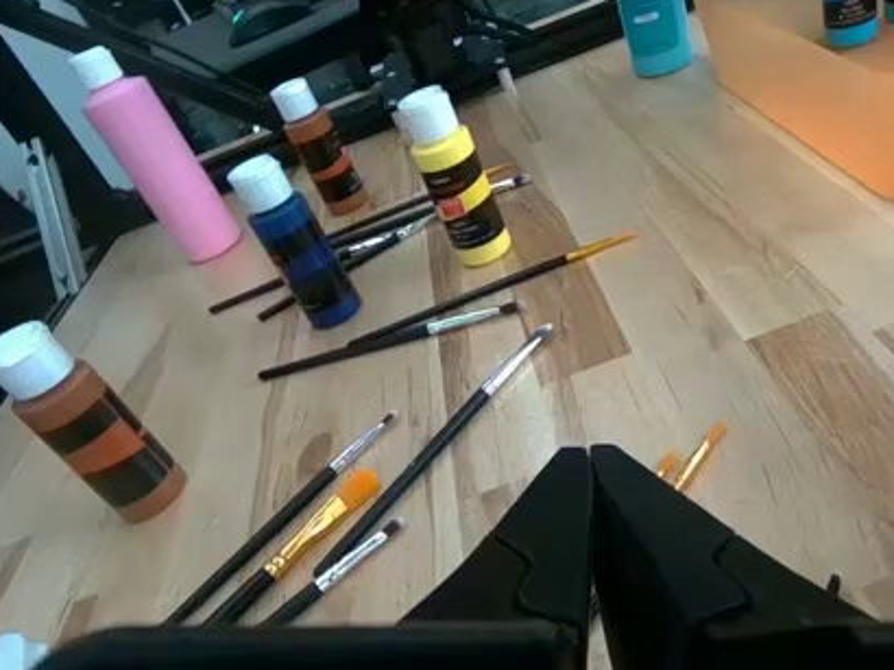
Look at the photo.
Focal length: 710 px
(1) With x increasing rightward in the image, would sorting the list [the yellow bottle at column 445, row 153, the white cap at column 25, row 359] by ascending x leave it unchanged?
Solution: No.
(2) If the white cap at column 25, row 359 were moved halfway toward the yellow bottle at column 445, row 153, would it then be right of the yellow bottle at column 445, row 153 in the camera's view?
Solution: No.
